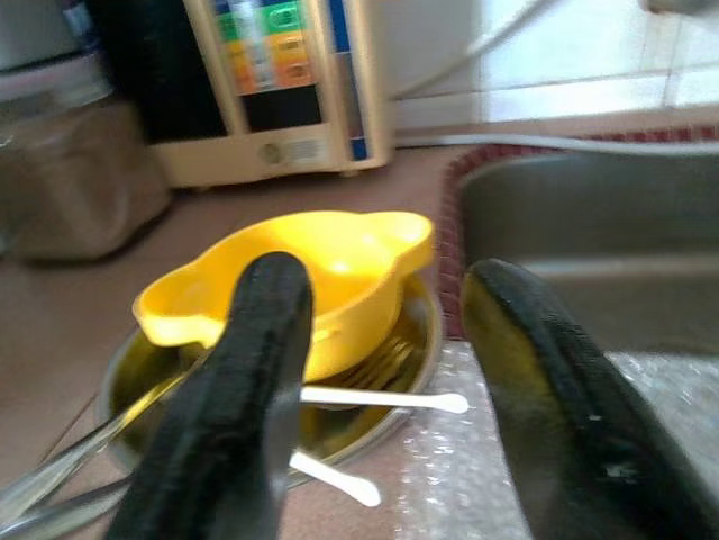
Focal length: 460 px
Operator: Where along the depth axis is the point at (485, 518), counting from the camera (centimeters)? Digits only.
Robot: 14.3
Operator: From the camera's viewpoint, is the shallow metal dish at (417, 366) closer in than the point at (279, 297)? Write 1 for yes and 0 for no.
Robot: 0
Operator: What's the camera's distance to the point at (310, 72) (centimeters)? Digits only.
Robot: 36.1
